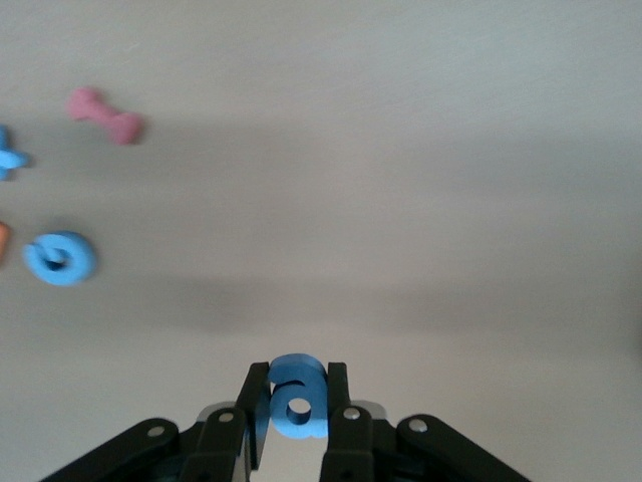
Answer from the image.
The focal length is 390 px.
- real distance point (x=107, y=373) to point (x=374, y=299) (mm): 183
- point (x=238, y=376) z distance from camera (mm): 261
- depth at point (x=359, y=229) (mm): 231
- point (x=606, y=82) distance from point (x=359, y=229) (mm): 157
